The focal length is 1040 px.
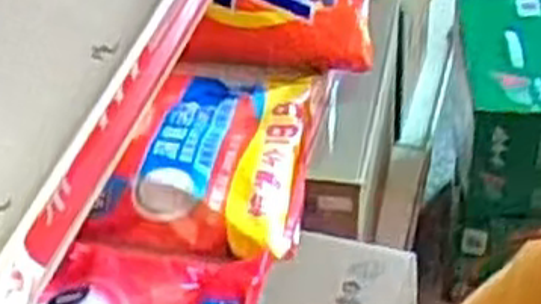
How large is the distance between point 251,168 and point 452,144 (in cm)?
104.5

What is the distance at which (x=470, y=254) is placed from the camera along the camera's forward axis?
5.837 feet

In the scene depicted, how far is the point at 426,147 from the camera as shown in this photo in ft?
6.52

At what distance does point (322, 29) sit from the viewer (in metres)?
1.23

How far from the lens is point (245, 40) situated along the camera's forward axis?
3.999 feet

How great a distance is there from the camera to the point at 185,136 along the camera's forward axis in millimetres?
1105

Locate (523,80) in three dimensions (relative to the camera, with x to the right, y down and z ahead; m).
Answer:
(0.395, -0.111, 1.639)

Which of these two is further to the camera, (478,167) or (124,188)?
(478,167)

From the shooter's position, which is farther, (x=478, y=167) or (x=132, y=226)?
(x=478, y=167)

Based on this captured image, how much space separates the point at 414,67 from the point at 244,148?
3.449 ft

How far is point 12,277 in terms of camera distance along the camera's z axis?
1.666 ft

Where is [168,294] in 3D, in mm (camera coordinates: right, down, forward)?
(-90, 125, 912)

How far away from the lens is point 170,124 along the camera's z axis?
1124 mm

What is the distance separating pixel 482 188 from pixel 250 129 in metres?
0.67

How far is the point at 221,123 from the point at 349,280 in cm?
29.7

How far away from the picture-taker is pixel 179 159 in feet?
3.55

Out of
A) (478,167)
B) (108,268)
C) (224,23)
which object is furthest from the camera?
(478,167)

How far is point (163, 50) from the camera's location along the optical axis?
2.190ft

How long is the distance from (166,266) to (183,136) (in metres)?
0.19

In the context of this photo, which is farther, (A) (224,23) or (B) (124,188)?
(A) (224,23)

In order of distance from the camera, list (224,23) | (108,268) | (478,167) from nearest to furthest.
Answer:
(108,268) → (224,23) → (478,167)

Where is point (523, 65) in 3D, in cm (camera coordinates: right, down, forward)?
(40.1, -13.7, 166.4)
